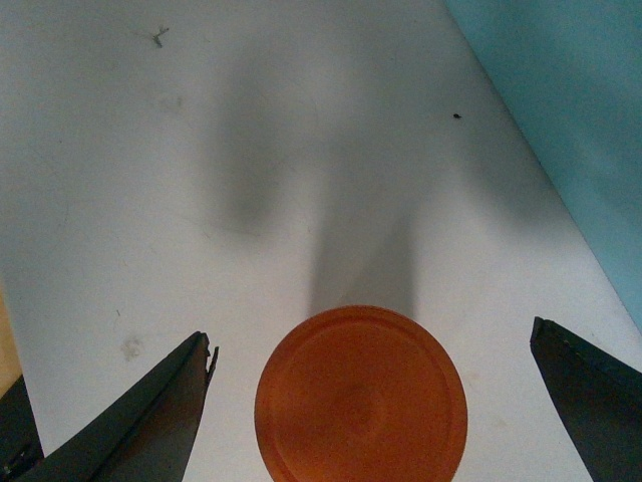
How far from the camera would you say the orange cylinder seen at 362,398 is?
about 84 mm

How far does the camera sit from the surface at 117,126?
about 190 mm

Guess how far the surface at 413,309 is from the lens.
about 164 mm

